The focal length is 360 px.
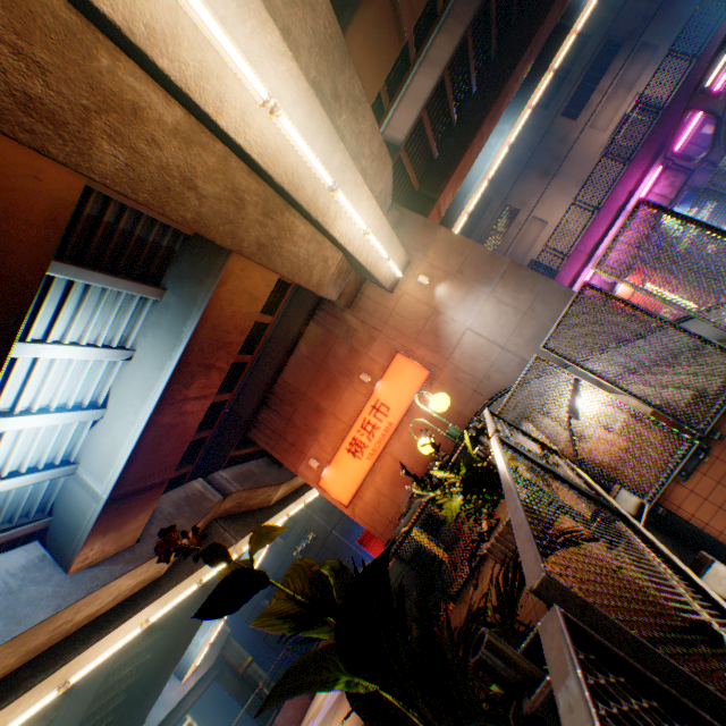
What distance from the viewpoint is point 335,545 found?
1635 inches

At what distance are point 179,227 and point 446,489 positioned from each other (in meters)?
7.94

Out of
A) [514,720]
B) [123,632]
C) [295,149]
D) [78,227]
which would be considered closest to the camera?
[514,720]

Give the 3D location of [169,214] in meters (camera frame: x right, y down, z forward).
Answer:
(-3.02, -2.31, 5.66)

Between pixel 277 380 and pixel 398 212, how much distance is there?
31.6 feet

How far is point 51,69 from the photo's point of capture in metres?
3.72

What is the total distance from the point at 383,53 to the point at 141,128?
285 inches

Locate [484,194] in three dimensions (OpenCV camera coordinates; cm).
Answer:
(1282, -1771, 3816)

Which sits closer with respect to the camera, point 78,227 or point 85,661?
point 78,227

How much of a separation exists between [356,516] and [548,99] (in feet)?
146

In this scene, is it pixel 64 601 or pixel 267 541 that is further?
pixel 64 601

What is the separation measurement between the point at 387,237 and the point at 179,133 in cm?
735

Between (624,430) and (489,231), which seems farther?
(489,231)

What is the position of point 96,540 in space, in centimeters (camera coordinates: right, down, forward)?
(-727, 485, 991)

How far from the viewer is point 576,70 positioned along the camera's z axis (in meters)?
35.9

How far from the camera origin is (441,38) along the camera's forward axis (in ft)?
49.0

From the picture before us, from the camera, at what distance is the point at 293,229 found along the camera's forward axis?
8.41 meters

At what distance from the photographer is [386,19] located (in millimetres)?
8492

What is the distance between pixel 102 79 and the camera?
13.5ft

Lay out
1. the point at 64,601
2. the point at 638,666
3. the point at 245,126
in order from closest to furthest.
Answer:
the point at 638,666, the point at 245,126, the point at 64,601

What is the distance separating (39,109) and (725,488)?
9.62 metres

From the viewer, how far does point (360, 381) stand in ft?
50.7

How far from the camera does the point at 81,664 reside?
980 centimetres
